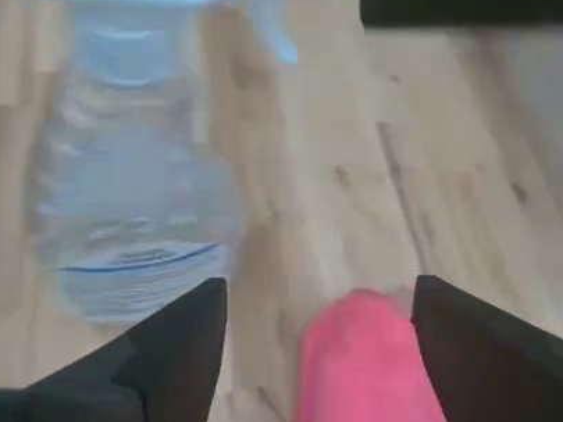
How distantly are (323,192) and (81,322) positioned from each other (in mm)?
218

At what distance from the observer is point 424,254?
39.3 cm

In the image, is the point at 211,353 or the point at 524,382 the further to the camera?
the point at 211,353

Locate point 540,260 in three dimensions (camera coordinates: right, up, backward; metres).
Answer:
(0.240, -0.046, -0.418)

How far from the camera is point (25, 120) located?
14.43 inches

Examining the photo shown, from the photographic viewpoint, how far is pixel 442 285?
9.9 cm

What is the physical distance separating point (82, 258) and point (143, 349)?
0.288 metres

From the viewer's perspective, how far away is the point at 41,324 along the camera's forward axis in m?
0.301

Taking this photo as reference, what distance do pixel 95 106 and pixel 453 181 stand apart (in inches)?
13.29

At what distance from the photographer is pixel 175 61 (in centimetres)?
42.9

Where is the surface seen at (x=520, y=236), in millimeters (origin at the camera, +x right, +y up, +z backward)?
(226, -24, -426)

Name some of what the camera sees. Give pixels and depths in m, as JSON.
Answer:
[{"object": "cloth", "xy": [366, 372], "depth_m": 0.281}]

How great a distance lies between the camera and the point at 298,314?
1.128 feet

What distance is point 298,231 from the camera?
0.376 meters

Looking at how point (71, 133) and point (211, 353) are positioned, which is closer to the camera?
point (211, 353)

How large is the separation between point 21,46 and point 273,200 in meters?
0.264

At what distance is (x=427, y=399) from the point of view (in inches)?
11.20

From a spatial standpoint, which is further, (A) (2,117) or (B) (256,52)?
(B) (256,52)
